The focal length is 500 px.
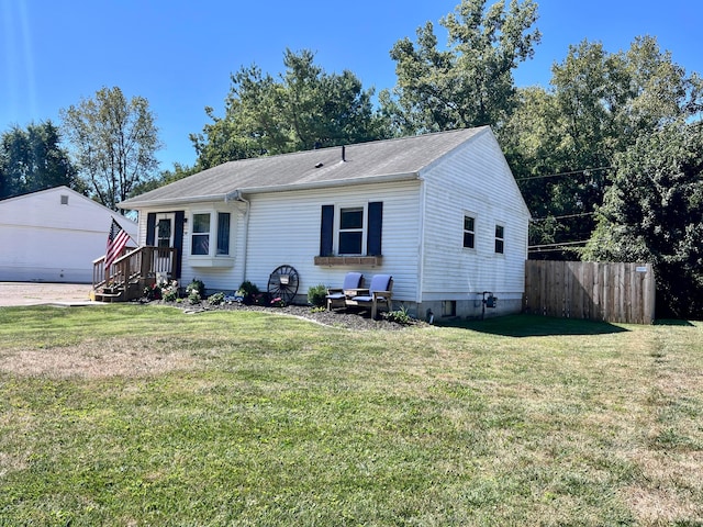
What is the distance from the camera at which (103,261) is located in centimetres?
1580

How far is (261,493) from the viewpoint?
2.58m

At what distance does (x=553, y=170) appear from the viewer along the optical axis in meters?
26.2

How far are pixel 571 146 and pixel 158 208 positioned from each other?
20248mm

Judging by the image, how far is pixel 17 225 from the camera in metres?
27.3

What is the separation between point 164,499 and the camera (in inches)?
98.4

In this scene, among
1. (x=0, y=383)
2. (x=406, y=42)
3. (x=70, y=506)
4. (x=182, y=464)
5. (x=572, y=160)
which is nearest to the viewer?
(x=70, y=506)

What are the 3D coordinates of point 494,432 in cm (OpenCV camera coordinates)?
(104, 123, 367)

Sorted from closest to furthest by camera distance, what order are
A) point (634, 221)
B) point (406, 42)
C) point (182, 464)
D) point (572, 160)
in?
point (182, 464) < point (634, 221) < point (572, 160) < point (406, 42)

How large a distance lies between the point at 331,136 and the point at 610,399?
26.5 metres

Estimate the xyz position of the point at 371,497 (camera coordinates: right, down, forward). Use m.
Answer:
(0.10, 1.20, 2.57)

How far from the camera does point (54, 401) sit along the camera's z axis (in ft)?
13.3

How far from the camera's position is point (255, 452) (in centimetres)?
310

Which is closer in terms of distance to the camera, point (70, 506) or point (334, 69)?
point (70, 506)

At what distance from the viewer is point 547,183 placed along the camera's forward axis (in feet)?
86.7

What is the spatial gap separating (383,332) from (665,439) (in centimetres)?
577

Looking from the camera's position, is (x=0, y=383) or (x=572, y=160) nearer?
(x=0, y=383)

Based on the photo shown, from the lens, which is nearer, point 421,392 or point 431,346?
point 421,392

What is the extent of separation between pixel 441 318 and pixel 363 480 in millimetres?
9433

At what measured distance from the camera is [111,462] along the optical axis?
289 cm

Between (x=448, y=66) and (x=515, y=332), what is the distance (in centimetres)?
2327

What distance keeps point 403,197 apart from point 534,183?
698 inches

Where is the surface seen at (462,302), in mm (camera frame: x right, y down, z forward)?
(2850, 997, 12859)
